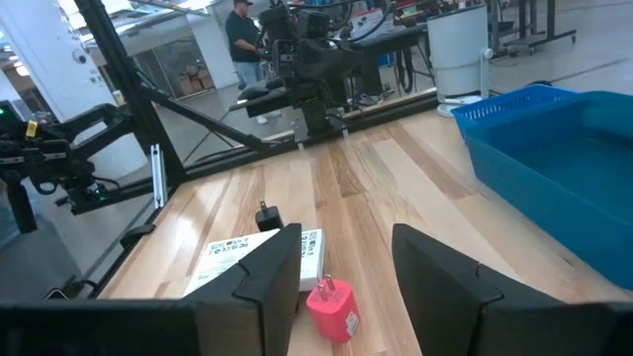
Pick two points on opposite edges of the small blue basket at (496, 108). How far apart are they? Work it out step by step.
Real span ≈ 15.9 cm
Edges: (457, 123), (557, 88)
Apparent span = √((557 − 457)² + (123 − 88)²) = 106 px
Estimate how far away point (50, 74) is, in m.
3.229
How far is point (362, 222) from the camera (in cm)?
42.5
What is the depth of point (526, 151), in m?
0.450
